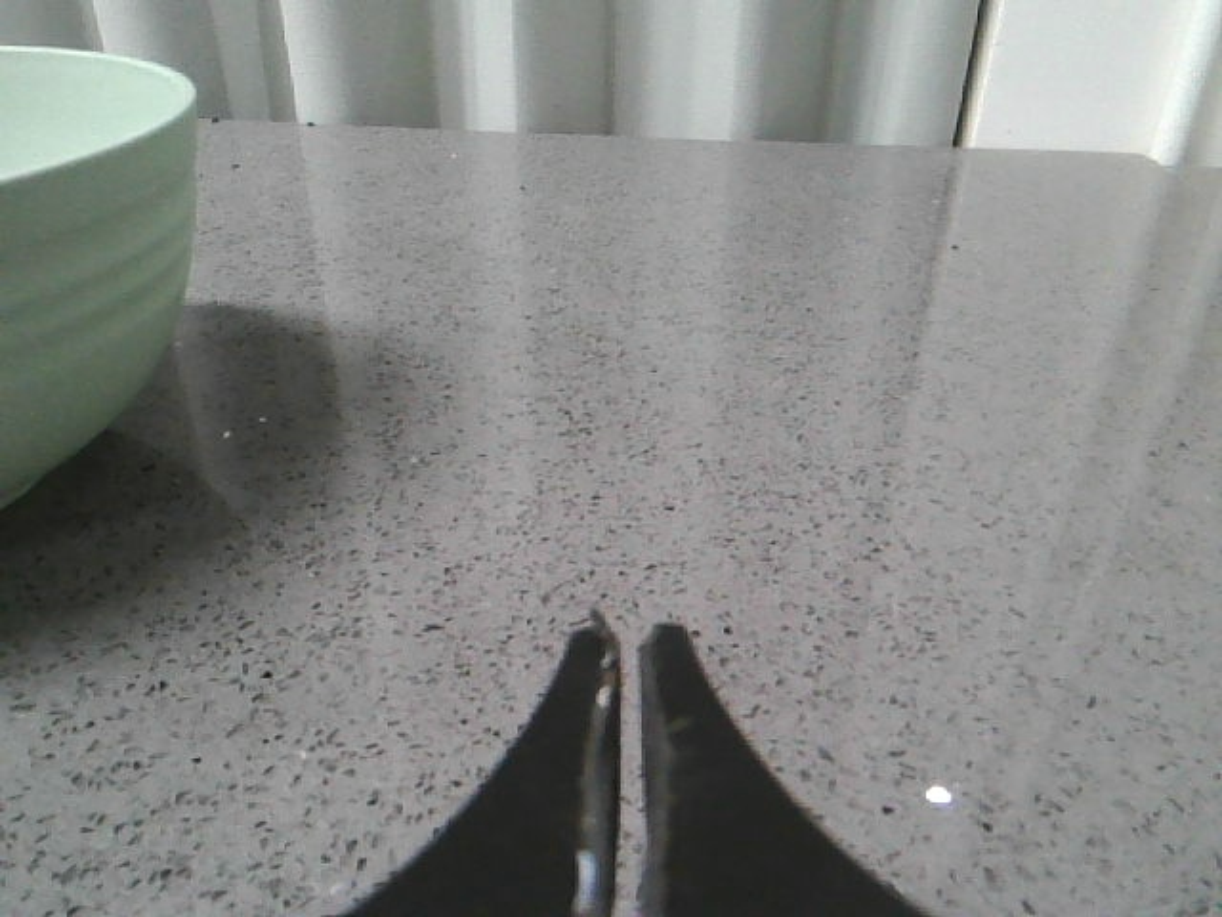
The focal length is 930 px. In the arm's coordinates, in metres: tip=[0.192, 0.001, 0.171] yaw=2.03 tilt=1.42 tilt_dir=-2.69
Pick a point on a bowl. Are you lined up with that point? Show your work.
Bowl: pixel (77, 249)
Spot straight below the gripper: below the image
Gap right in the image ≈ -0.107 m
Gap up in the image ≈ 0.100 m
Image right, in the arm's axes = (cos(yaw), sin(yaw)) = (cos(2.03), sin(2.03)) = (-0.443, 0.896)
Image up, in the arm's axes = (-sin(yaw), cos(yaw)) = (-0.896, -0.443)
Move = gap right × image right + gap up × image up = -0.107 × (-0.443, 0.896) + 0.100 × (-0.896, -0.443) = (-0.042, -0.140) m
Goal = tip + move = (0.192, 0.001) + (-0.042, -0.140) = (0.150, -0.139) m
Distance to move = √((-0.042)² + (-0.140)²) = 0.146 m
Lined up (within 0.02 m)? 0.146 ≥ 0.02, so no
